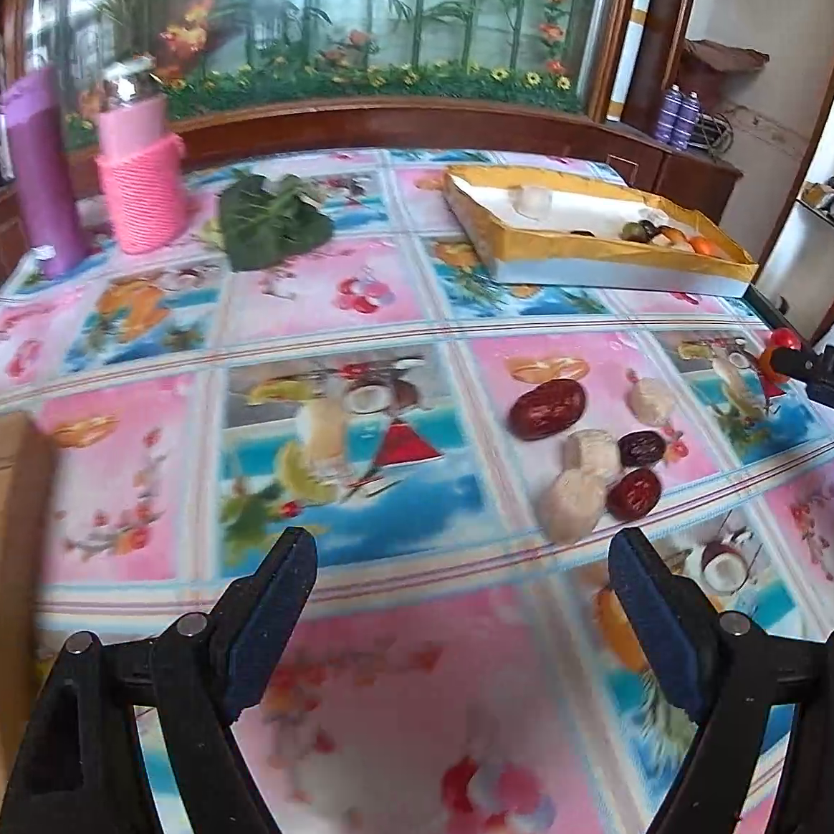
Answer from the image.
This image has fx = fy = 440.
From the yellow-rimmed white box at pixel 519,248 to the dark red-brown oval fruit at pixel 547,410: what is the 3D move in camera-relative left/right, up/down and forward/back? 0.1 centimetres right, 11.6 centimetres down, 8.3 centimetres back.
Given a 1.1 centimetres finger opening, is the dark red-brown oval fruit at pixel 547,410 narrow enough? No.
